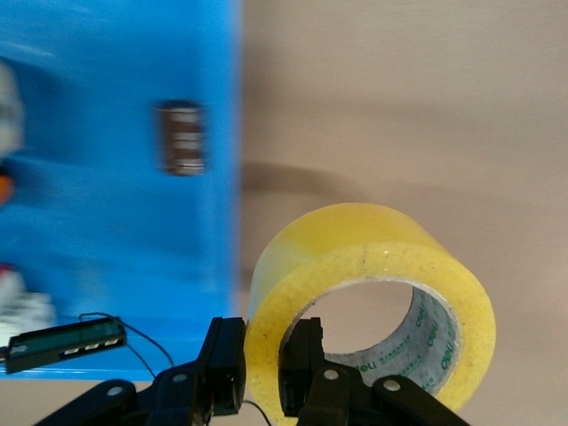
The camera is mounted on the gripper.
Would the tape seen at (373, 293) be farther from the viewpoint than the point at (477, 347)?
yes
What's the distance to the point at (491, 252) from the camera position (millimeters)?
Somewhere near 286mm.
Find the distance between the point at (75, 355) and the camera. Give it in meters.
Around 0.23m.
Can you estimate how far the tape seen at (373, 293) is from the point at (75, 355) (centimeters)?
Somewhere around 23cm.
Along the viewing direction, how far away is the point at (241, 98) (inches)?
9in.
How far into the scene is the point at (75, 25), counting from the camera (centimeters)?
Looks like 20cm.
